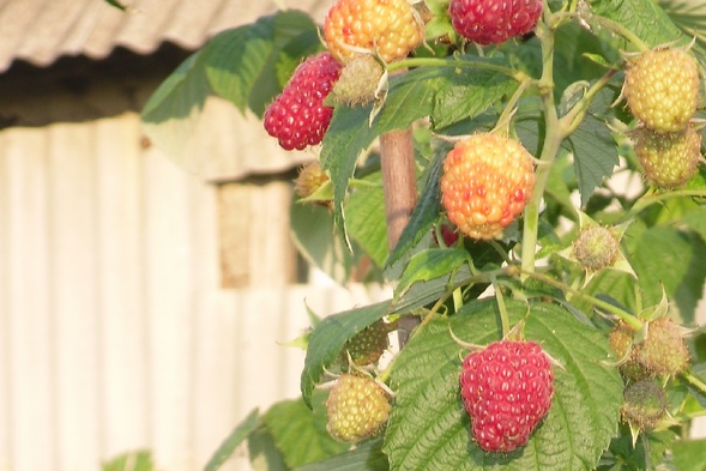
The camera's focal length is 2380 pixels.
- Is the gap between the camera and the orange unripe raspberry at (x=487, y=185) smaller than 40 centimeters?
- no
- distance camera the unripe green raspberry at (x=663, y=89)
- 52.8 centimeters
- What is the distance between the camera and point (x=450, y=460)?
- 53.8 centimeters
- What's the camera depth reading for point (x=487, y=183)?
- 51.7 centimeters
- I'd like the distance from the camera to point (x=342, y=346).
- 55.2 centimeters
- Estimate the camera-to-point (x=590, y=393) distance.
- 53.7 centimeters
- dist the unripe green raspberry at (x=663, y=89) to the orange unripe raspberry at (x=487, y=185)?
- 4.7 centimeters
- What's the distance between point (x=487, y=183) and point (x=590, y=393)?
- 5.3 centimeters
